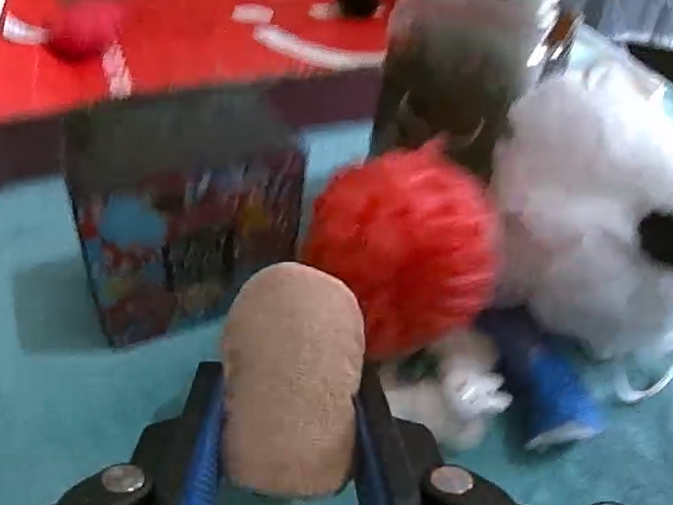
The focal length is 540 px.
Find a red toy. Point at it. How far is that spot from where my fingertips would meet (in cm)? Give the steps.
Where the fingertips would meet: pixel (284, 382), depth ~ 13.1 cm
Red toy: pixel (408, 228), depth ~ 13.0 cm
Forward = object depth - fingertip depth = 13.0 - 13.1 = -0.1 cm
Right of the fingertips ~ 3.0 cm
Down from the fingertips ~ -3.8 cm
Total distance = sqrt(forward**2 + right**2 + down**2) = sqrt((-0.1)**2 + 3.0**2 + (-3.8)**2) = 4.8 cm
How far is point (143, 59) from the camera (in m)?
0.331
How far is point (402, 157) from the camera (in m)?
0.140
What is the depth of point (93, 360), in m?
0.170
